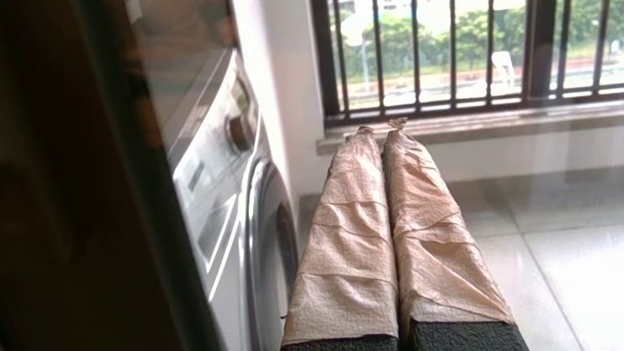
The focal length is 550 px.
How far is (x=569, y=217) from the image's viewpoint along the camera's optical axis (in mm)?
1947

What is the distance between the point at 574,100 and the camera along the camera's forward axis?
2092 mm

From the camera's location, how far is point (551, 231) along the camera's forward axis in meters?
1.902

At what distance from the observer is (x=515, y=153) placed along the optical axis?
6.770 feet

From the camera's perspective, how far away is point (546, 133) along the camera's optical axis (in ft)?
6.622

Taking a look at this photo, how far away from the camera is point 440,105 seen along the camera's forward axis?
2185 millimetres

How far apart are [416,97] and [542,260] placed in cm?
80.8

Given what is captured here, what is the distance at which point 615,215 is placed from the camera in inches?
75.96

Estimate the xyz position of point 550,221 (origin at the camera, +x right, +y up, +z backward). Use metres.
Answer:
(0.857, -0.166, -1.942)

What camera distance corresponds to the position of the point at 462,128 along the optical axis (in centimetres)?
204.0

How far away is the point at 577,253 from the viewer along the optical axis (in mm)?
1784

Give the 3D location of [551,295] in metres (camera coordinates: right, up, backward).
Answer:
(0.721, -0.360, -1.625)

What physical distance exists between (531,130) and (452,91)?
350mm

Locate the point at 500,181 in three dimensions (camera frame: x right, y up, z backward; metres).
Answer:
(0.740, -0.023, -2.130)
